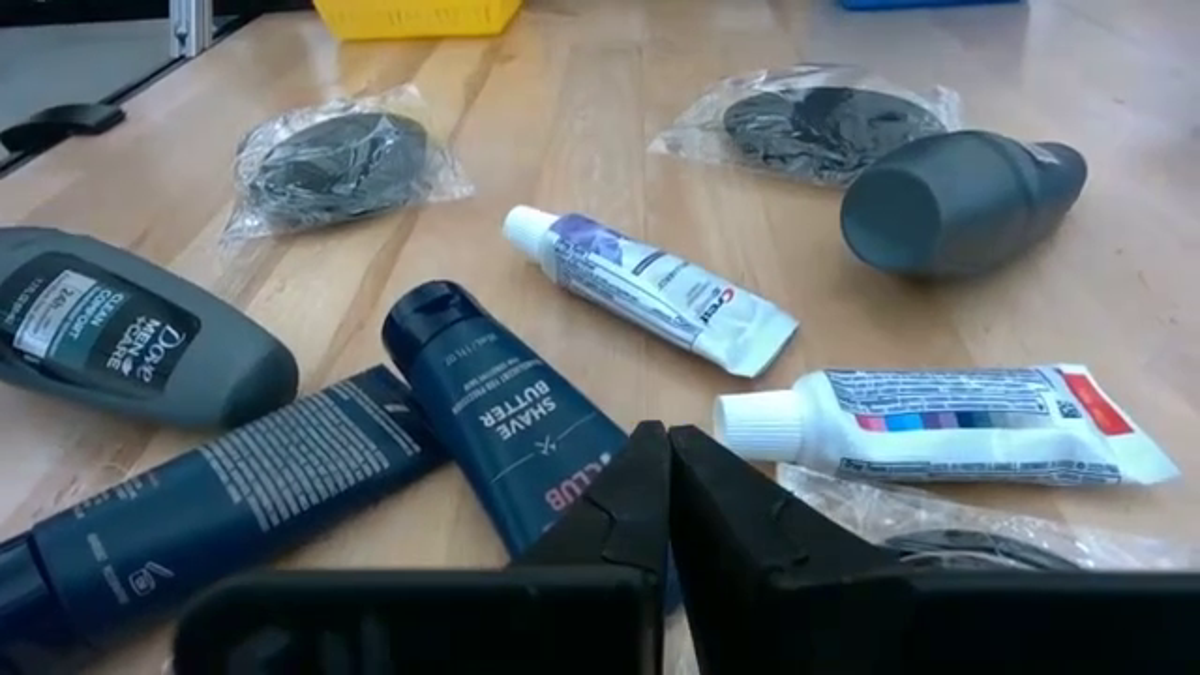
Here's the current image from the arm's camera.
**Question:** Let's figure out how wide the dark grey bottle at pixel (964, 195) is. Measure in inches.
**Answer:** It measures about 1.7 in.

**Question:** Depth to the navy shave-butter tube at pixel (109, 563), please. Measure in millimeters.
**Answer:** It's 122 mm away.

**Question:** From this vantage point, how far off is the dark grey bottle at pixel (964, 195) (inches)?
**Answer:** The depth is 6.7 in.

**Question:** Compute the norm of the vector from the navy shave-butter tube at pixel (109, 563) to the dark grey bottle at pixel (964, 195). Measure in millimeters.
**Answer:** Roughly 225 mm in a straight line.

